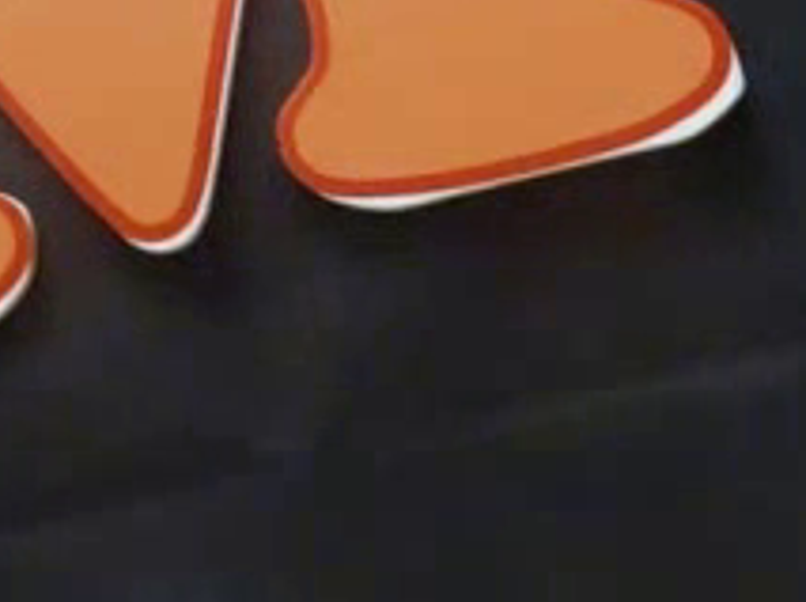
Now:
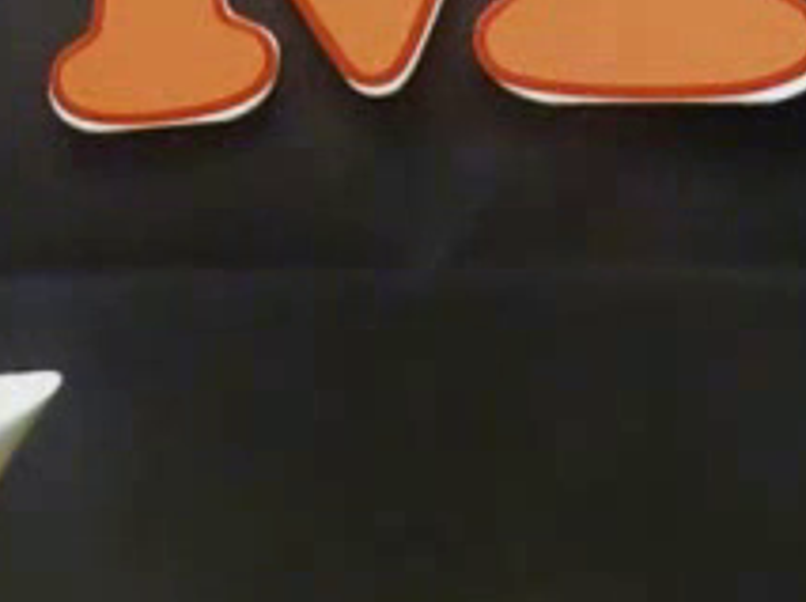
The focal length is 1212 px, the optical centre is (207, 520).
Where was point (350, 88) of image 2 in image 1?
[133, 249]
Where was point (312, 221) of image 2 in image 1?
[127, 437]
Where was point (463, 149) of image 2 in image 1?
[301, 297]
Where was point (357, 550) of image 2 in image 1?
out of view
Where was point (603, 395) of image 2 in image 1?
[573, 574]
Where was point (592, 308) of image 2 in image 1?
[528, 464]
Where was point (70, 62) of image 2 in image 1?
out of view
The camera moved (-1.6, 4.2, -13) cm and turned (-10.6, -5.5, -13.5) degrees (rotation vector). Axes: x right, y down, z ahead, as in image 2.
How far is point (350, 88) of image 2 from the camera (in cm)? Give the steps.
In image 1: (133, 249)
Lens distortion: too large to triangulate
Depth by eye ≈ 48.8 cm
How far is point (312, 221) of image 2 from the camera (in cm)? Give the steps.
In image 1: (127, 437)
Lens distortion: too large to triangulate
Depth by eye ≈ 51.1 cm
